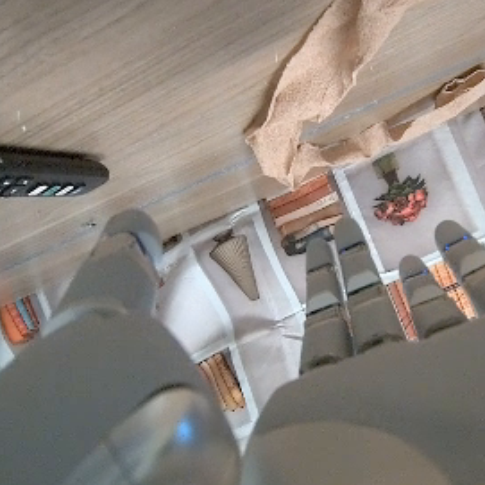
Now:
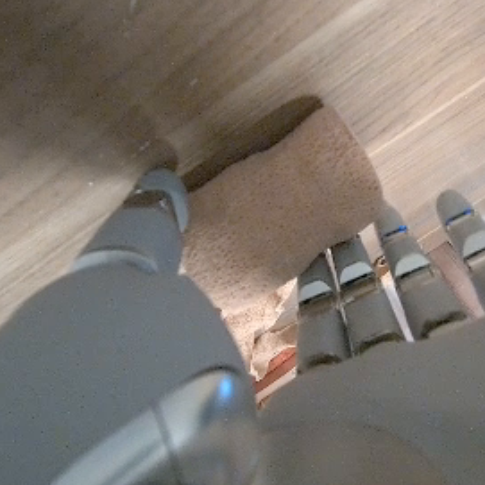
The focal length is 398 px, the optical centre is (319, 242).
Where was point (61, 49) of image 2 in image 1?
out of view
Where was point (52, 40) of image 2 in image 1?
out of view
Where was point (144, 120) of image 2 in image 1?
out of view
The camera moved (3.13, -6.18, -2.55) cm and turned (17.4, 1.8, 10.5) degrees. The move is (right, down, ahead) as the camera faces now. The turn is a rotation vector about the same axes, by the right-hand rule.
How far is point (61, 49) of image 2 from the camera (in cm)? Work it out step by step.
Same point in image 1: out of view, so can't triangulate
Depth by eye ≈ 9.2 cm
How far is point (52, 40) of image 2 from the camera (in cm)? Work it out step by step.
Same point in image 1: out of view, so can't triangulate
Depth by eye ≈ 8.9 cm
